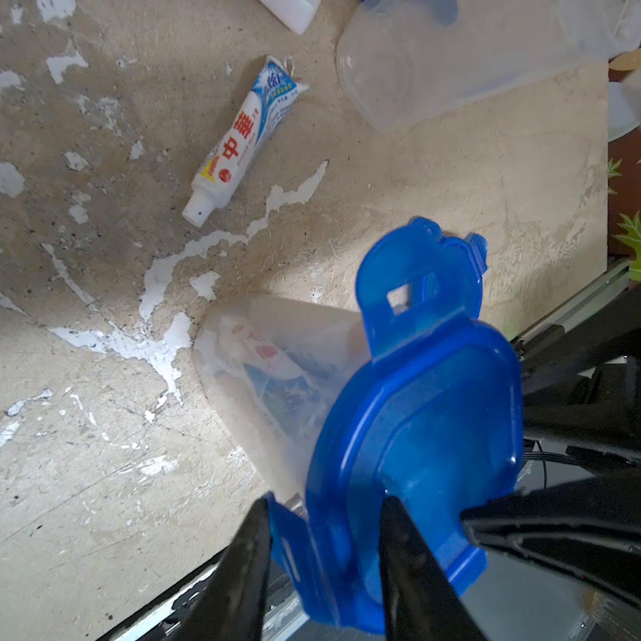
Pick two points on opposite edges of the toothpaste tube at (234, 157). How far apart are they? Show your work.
Physical size ≈ 9.2 cm
Endpoints: (195, 225), (287, 70)
Size in the image = √((287 - 195)² + (225 - 70)²) = 180 px
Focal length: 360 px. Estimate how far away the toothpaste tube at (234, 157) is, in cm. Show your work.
Distance = focal length · physical size / size in the image = 360 · 9.2 / 180 = 18.4 cm
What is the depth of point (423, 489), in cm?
9.9
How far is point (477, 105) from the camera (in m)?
0.30
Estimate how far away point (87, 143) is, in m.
0.16
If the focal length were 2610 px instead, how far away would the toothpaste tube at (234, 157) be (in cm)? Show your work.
Distance = focal length · physical size / size in the image = 2610 · 9.2 / 180 = 133.4 cm
